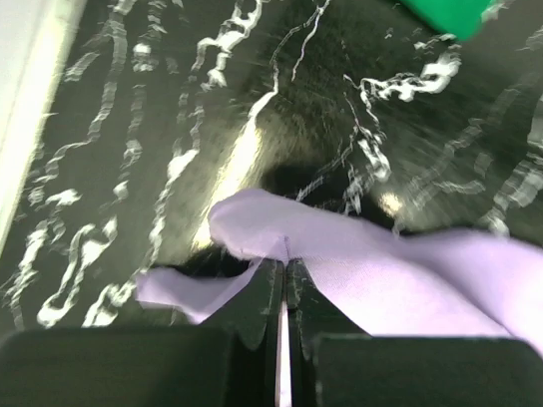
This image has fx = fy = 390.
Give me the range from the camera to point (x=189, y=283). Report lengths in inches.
I'd say 12.1 in.

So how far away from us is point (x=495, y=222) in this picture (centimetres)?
About 27.7 cm.

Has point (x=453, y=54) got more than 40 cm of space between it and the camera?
no

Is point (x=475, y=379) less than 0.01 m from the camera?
no

